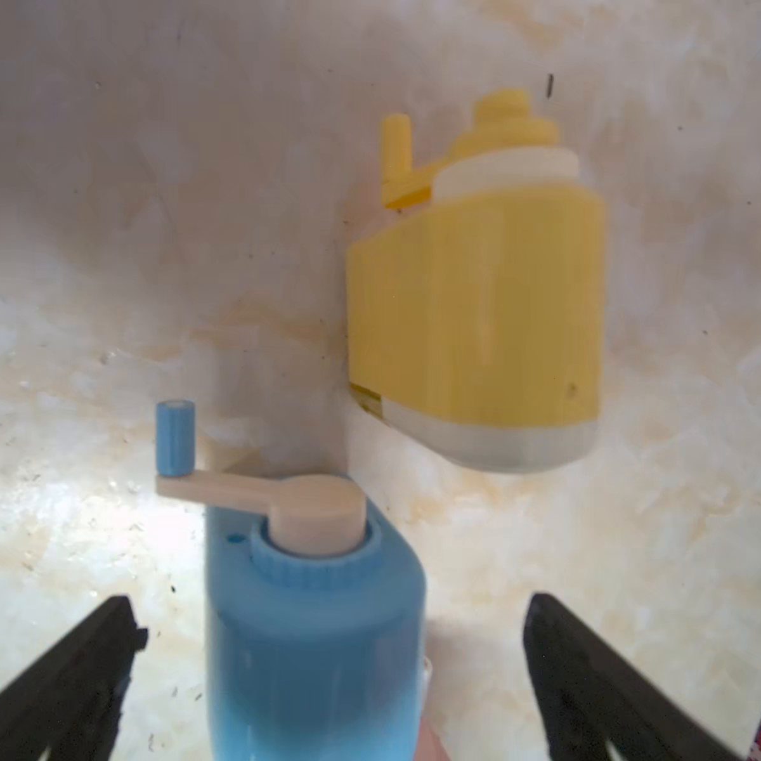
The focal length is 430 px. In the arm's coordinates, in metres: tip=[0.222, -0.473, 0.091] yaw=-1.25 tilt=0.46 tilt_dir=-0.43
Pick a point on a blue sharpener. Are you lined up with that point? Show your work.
Blue sharpener: at (314, 633)
Where the gripper would land: (327, 618)
Error right in the picture ≈ -0.005 m
Error up in the picture ≈ 0.002 m
Picture right, in the arm's axes = (cos(yaw), sin(yaw)) = (cos(-1.25), sin(-1.25)) = (0.315, -0.949)
Picture up, in the arm's axes = (-sin(yaw), cos(yaw)) = (0.949, 0.315)
Move = error right · picture right + error up · picture up = -0.005 · (0.315, -0.949) + 0.002 · (0.949, 0.315) = (0.000, 0.005) m
Target = tip + move = (0.222, -0.473) + (0.000, 0.005) = (0.222, -0.468) m
Distance to move = √(0.000² + 0.005²) = 0.005 m
Lined up (within 0.02 m)? 0.005 < 0.02, so yes
